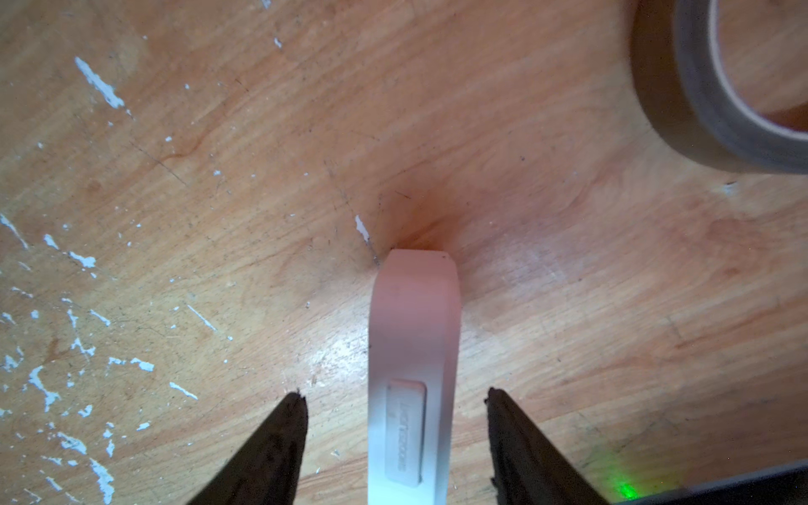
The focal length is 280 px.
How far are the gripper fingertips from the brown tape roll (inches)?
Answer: Measured at the fingertips, my distance to the brown tape roll is 5.3 in.
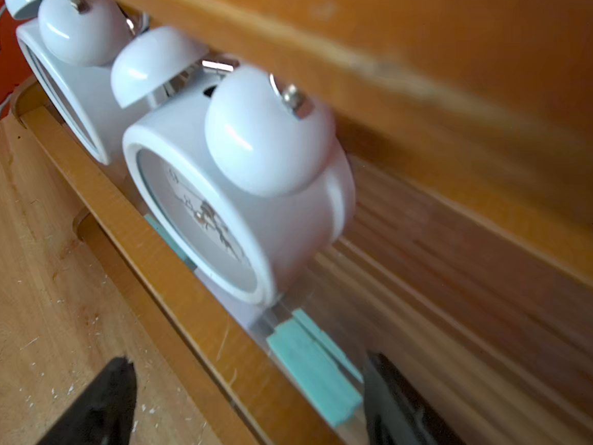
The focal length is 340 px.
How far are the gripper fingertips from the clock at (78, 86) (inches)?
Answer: Measured at the fingertips, my distance to the clock at (78, 86) is 5.5 in.
